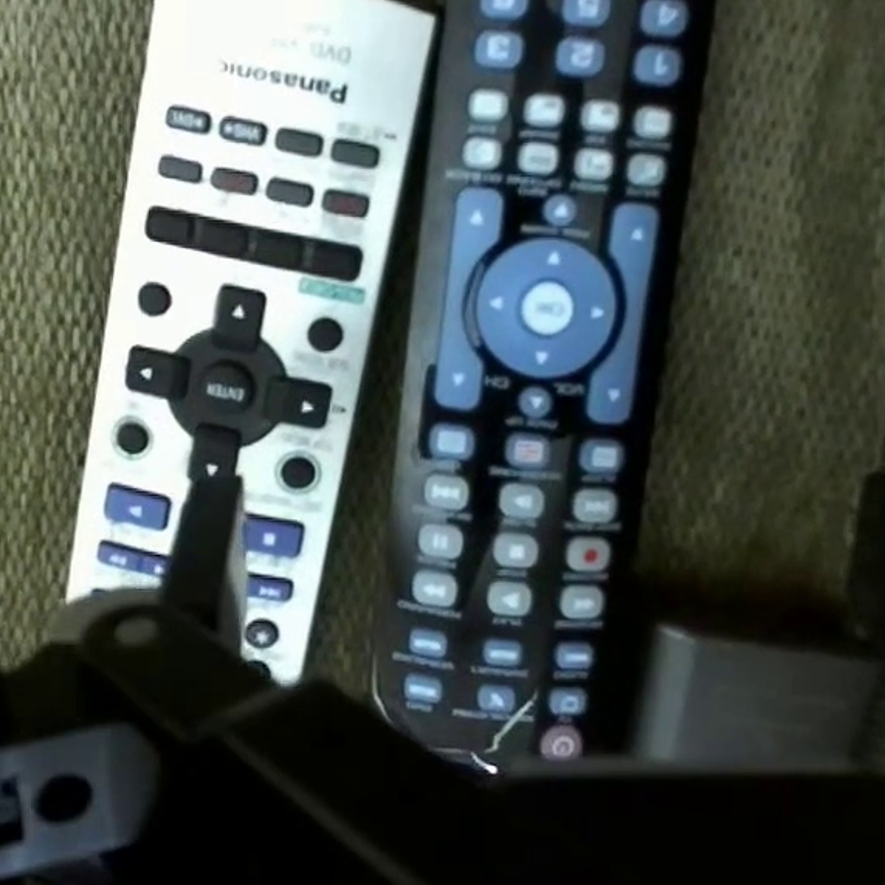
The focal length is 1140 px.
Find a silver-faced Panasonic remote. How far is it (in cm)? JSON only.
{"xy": [290, 51], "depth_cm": 20.5}
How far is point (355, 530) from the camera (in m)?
0.239
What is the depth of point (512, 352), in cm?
20.9
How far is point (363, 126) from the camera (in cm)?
20.8
